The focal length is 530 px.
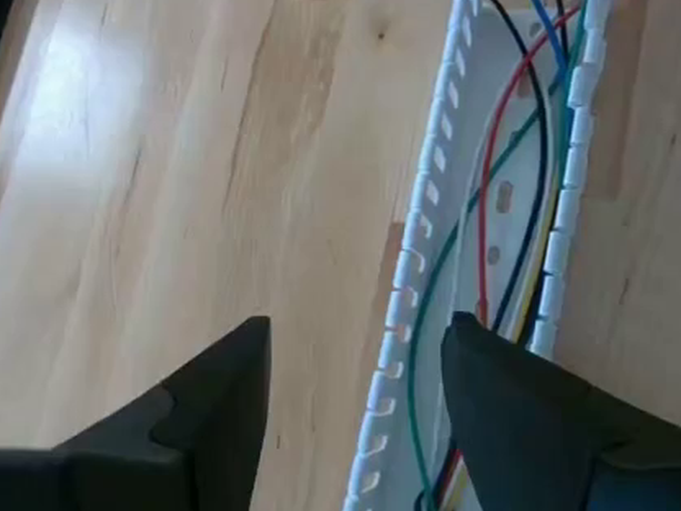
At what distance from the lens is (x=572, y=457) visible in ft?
0.212

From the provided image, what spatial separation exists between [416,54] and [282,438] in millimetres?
187

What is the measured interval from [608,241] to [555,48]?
3.28 inches

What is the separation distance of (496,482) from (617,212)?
15.8cm

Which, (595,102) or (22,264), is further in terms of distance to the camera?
(22,264)

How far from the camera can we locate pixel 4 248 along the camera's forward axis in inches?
12.86

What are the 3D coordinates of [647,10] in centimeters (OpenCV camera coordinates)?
(12.3, -9.8, 21.9)

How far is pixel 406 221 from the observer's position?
0.236m

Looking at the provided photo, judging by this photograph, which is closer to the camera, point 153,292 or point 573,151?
point 573,151

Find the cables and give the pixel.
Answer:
[482,221]

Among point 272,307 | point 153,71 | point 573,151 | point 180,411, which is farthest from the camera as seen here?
point 153,71

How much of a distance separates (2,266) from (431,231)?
0.273 m

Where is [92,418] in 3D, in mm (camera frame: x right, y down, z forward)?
(-134, 88, 276)

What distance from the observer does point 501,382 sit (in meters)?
0.081

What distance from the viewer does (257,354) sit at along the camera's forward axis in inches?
3.46

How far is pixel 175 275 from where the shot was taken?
275mm

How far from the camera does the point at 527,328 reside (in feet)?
0.692

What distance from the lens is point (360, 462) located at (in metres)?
0.223
